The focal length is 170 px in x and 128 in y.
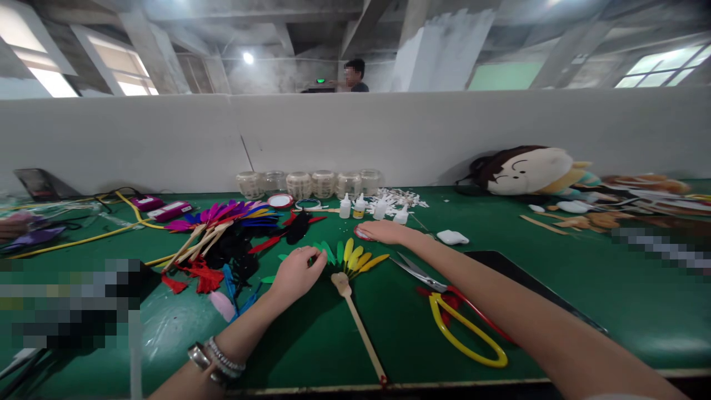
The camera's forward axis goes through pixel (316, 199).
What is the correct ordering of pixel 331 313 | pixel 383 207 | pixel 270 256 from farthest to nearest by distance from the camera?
pixel 383 207 > pixel 270 256 > pixel 331 313

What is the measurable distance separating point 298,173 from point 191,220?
0.367m

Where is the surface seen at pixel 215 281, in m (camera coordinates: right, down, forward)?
(-0.182, 0.196, 0.316)

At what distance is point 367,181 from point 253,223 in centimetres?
42.6

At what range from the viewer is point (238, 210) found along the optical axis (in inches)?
19.34

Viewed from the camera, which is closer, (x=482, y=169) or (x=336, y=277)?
(x=336, y=277)

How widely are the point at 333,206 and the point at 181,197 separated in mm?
588

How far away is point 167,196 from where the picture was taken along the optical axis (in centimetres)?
69.2

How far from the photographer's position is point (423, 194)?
641 millimetres

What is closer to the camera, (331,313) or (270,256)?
(331,313)

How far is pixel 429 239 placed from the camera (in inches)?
12.22

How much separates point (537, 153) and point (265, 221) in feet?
2.729

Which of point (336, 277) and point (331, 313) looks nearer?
point (331, 313)

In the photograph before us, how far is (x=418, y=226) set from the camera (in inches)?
18.38

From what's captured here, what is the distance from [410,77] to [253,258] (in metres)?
2.153

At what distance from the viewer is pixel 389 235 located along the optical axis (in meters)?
0.359

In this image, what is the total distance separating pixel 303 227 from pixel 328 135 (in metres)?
0.428

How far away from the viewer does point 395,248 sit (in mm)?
383

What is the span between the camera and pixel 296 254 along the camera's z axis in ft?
0.942

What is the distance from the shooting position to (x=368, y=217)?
50.4 cm

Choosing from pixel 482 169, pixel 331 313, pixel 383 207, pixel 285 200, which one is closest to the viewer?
pixel 331 313

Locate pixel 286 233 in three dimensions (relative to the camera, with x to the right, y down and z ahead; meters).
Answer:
(-0.073, 0.113, 0.436)

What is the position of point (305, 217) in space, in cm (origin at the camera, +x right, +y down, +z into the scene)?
(-2.9, 6.8, 49.7)
